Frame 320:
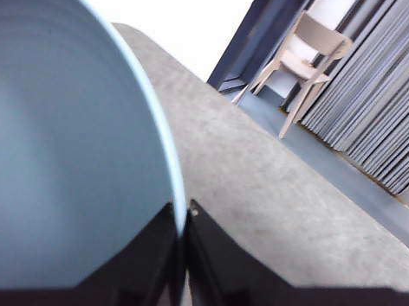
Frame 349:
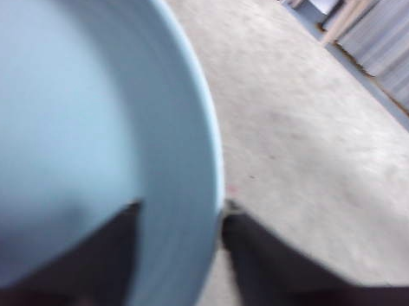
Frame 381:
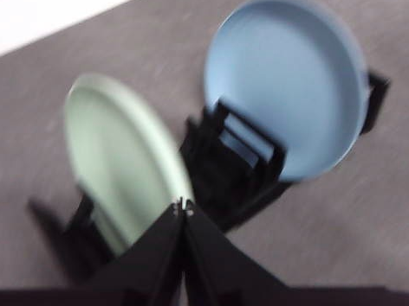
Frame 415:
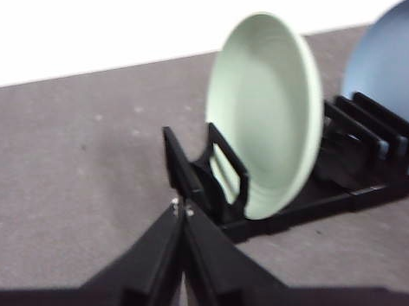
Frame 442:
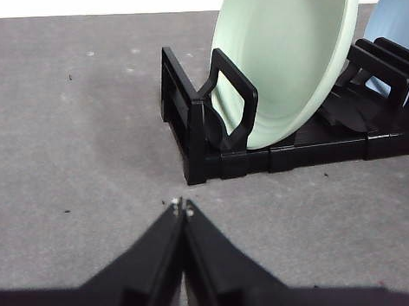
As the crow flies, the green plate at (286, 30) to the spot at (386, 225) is 178 millimetres.
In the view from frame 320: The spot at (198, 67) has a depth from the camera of 1413 millimetres.
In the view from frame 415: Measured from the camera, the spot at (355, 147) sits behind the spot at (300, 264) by 82 millimetres.
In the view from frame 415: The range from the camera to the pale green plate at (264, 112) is 405 millimetres.
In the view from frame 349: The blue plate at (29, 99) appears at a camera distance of 166 millimetres.
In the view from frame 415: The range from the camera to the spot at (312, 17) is 855 millimetres.
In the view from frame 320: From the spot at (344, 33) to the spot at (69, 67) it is 3067 millimetres.
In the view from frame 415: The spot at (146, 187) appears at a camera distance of 466 millimetres.
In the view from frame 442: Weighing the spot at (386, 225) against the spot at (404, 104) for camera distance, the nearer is the spot at (386, 225).
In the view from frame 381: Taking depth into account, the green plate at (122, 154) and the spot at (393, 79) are 405 millimetres apart.
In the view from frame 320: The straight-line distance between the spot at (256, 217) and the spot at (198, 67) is 938 millimetres.
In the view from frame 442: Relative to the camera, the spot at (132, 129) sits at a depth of 391 millimetres.
